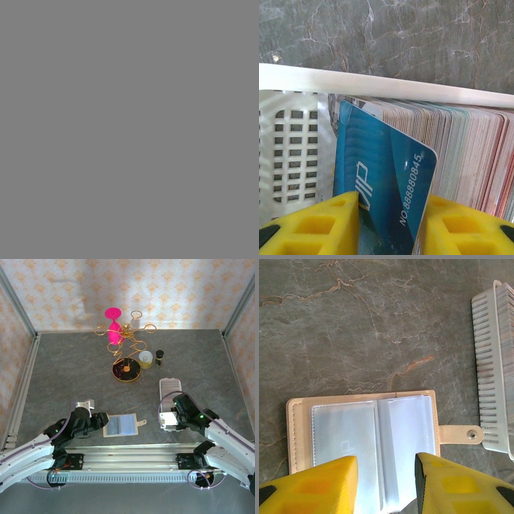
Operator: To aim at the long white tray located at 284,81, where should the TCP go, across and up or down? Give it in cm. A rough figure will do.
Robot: Adjust 4 centimetres to the left and 5 centimetres up.
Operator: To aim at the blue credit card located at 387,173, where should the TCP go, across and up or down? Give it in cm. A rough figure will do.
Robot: Adjust 0 centimetres to the left and 2 centimetres up.
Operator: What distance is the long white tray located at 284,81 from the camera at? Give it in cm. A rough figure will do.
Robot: I'd estimate 7 centimetres.
